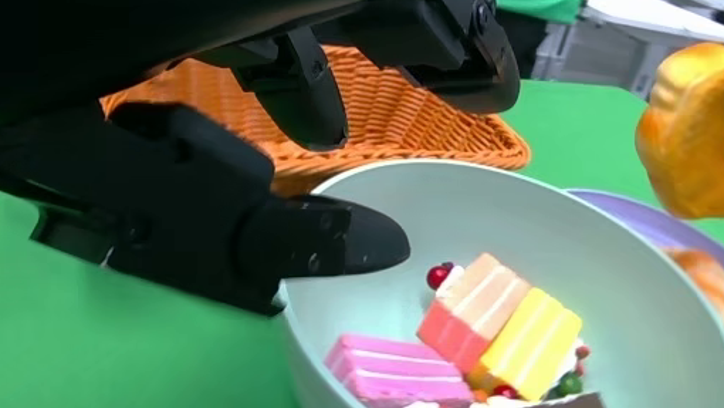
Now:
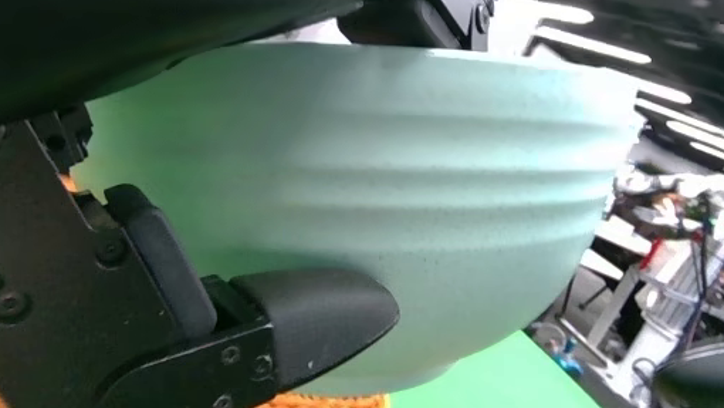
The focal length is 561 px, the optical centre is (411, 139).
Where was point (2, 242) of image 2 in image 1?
on the gripper
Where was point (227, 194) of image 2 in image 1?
out of view
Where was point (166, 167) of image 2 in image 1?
out of view
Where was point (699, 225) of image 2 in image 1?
out of view
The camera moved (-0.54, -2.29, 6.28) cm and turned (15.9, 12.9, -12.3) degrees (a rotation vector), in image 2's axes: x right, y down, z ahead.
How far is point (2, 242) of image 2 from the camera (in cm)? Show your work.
In image 1: it moves with the camera, so can't triangulate
Depth: about 5.8 cm
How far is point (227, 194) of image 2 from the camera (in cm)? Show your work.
In image 1: out of view, so can't triangulate
Depth: about 9.5 cm
